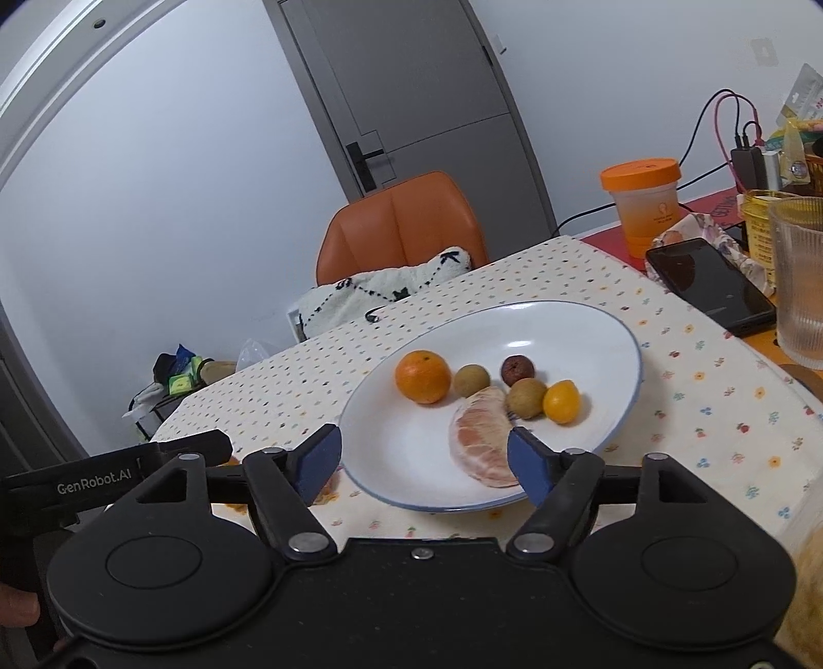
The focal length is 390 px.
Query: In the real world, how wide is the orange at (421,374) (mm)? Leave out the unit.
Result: 43
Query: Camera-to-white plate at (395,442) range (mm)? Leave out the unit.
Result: 269
